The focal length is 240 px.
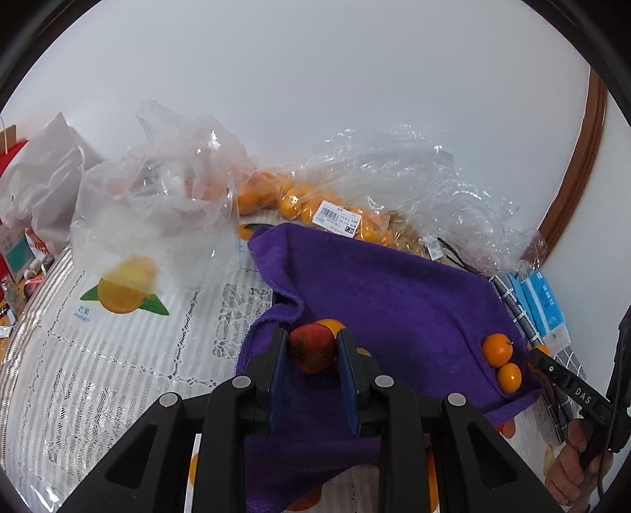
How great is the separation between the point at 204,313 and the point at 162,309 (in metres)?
0.04

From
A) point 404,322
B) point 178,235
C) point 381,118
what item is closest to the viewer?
point 178,235

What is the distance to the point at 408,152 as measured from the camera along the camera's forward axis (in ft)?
1.12

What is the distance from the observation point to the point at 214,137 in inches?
6.10

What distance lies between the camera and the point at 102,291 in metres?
0.15

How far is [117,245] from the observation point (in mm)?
192

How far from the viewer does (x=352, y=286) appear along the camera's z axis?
0.25 metres

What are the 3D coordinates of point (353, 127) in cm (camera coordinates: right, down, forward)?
(6.5, -22.6, 32.3)

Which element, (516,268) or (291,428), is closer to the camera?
(291,428)

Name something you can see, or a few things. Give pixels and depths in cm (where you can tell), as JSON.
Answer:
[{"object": "white plastic bag", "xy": [154, 220]}, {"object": "purple towel", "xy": [387, 292], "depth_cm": 26.7}, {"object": "small red apple", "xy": [311, 347], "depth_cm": 11.1}, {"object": "orange", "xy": [331, 324]}, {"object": "lace tablecloth", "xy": [118, 355]}]

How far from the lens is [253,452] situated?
0.09 meters

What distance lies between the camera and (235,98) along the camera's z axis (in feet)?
0.92

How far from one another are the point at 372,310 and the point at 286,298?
0.339 ft

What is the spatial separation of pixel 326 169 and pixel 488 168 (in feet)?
1.15

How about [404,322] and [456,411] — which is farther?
[404,322]

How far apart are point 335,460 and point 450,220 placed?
0.41 m

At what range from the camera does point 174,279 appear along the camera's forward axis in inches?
7.63

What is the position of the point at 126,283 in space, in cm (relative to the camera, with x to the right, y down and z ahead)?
(-16.2, 0.8, 16.6)
